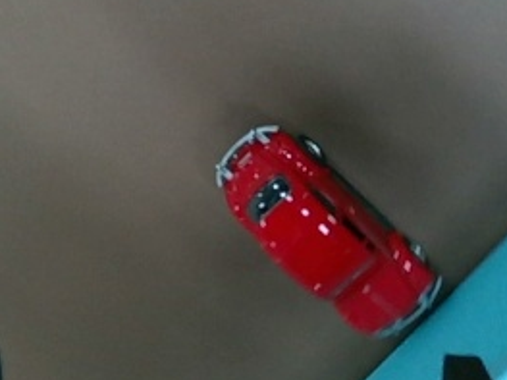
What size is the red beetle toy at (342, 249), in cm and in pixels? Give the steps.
Physical span ≈ 11.2 cm
Endpoints: (236, 143), (413, 321)
Span in pixels = √((413 − 236)² + (321 − 143)²) = 251 px
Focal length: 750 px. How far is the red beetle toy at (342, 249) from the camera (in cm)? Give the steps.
Distance from the camera = focal length × physical span ÷ span in pixels = 750 × 11.2 ÷ 251 = 33.5 cm
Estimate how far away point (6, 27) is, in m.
0.34
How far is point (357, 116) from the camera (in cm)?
33.9
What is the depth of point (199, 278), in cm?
36.7
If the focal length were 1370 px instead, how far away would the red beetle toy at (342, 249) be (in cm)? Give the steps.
Distance from the camera = focal length × physical span ÷ span in pixels = 1370 × 11.2 ÷ 251 = 61.1 cm
